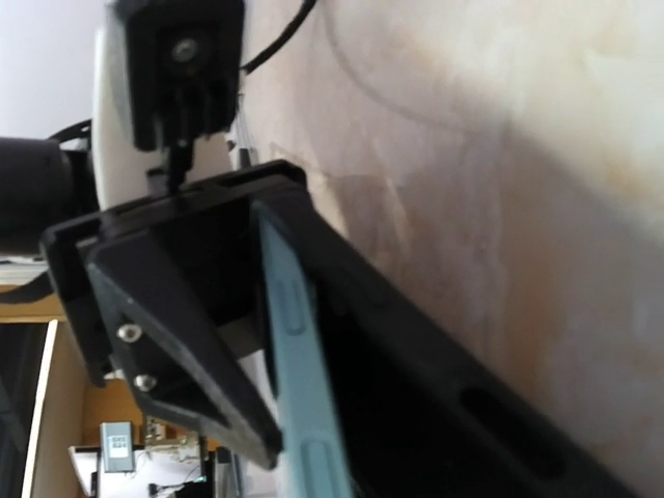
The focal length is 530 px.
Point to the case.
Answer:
(447, 385)

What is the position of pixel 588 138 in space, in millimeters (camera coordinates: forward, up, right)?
(94, 21, 50)

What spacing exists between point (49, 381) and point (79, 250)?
5910 millimetres

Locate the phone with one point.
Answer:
(297, 364)

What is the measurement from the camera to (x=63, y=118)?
2.138 ft

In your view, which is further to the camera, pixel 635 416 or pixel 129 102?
pixel 129 102

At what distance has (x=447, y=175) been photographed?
5.87 inches

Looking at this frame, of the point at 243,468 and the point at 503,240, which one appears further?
the point at 243,468

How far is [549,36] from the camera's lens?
103 mm

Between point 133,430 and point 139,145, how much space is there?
3.762 metres

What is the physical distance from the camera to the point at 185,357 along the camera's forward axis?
0.444ft

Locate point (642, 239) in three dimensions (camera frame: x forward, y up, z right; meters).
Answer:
(0.082, 0.002, 0.054)

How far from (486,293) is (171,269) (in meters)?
0.087

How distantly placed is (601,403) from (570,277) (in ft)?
0.083

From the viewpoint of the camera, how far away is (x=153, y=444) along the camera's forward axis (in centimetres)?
320.2

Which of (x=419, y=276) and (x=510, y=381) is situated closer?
(x=510, y=381)

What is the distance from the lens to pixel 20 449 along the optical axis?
4545mm

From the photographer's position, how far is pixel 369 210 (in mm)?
213

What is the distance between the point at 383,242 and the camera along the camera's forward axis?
0.654 feet
